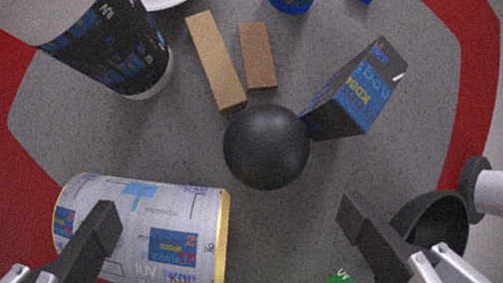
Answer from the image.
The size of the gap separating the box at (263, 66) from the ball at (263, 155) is 2.2 centimetres.
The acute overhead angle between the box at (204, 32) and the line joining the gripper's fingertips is 71°.
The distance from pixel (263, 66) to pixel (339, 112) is 8.4 centimetres.
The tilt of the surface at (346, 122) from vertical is 0°.
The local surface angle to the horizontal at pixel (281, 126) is 24°.
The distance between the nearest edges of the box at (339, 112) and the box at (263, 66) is 2.7 centimetres.
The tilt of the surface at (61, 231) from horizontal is 7°.
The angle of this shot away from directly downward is 6°.
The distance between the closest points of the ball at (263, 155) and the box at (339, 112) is 0.5 centimetres.
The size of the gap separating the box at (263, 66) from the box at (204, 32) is 0.5 centimetres.
